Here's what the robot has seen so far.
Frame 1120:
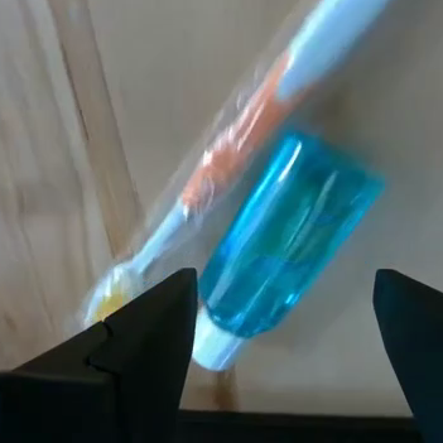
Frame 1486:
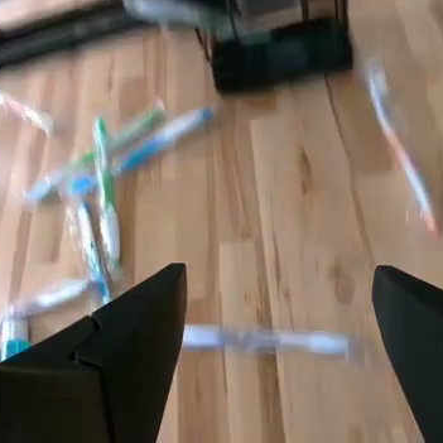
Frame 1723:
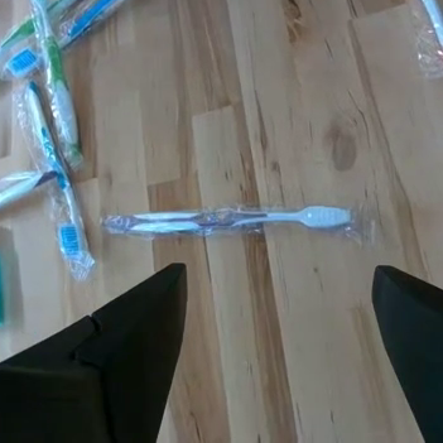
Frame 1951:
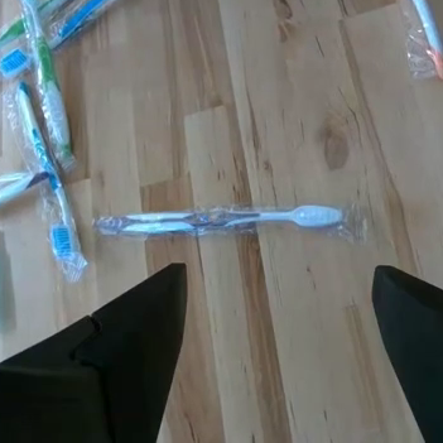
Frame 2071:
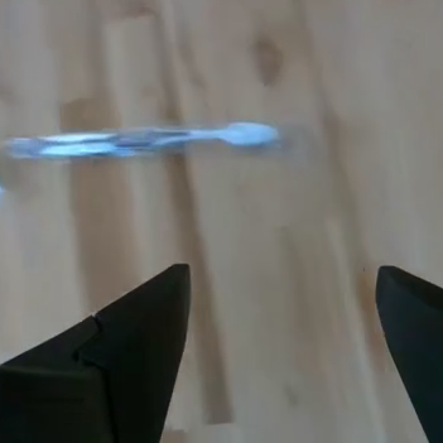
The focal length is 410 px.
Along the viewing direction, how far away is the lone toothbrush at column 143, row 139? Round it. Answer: 28 cm
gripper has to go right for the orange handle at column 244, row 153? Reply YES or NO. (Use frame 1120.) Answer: NO
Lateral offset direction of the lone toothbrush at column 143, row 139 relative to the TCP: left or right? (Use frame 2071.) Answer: left
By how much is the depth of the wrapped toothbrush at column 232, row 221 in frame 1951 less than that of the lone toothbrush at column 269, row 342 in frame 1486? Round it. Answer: 5 cm
